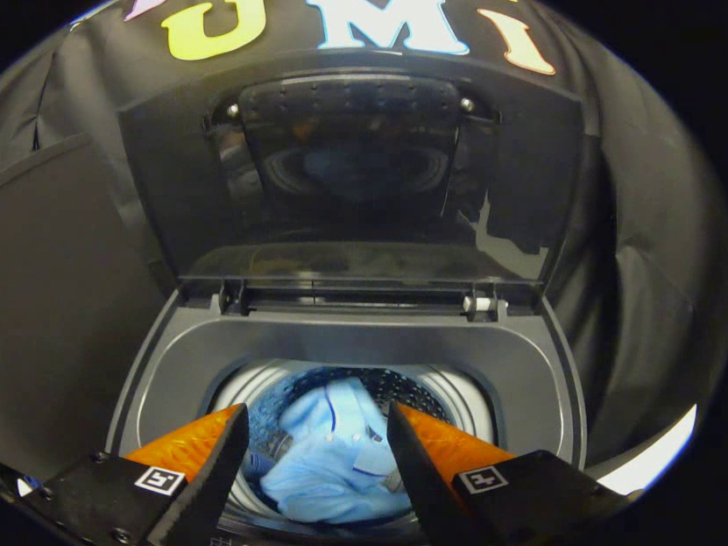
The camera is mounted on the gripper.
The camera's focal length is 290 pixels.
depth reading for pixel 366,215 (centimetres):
22.7
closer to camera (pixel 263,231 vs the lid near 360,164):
lid near 360,164
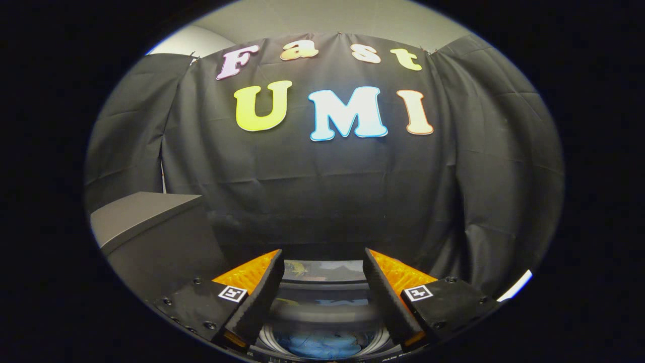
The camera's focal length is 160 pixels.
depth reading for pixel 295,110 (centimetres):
68.8
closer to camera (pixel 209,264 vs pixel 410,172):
pixel 209,264
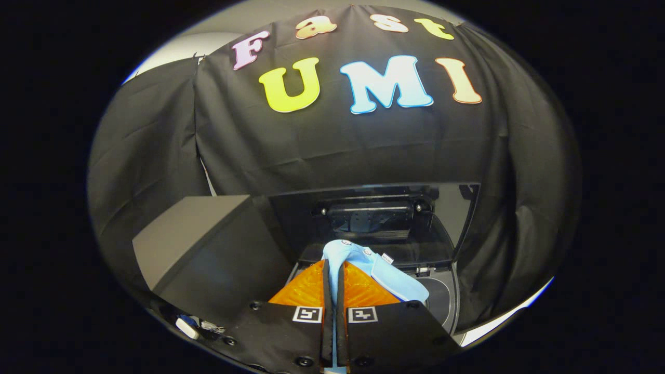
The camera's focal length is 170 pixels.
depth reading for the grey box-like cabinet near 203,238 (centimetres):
18.6
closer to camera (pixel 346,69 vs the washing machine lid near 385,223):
washing machine lid near 385,223
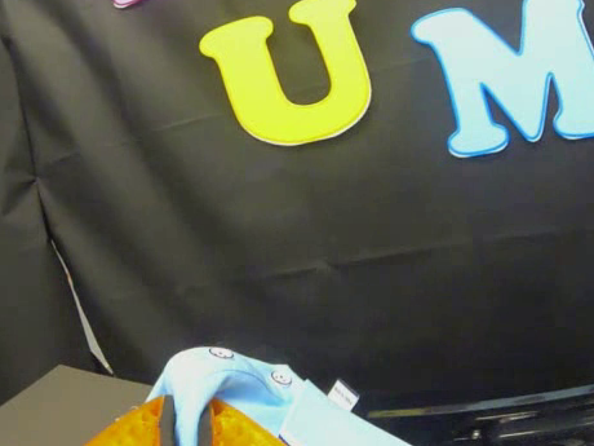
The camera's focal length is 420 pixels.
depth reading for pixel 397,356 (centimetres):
85.3
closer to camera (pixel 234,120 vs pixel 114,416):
pixel 114,416
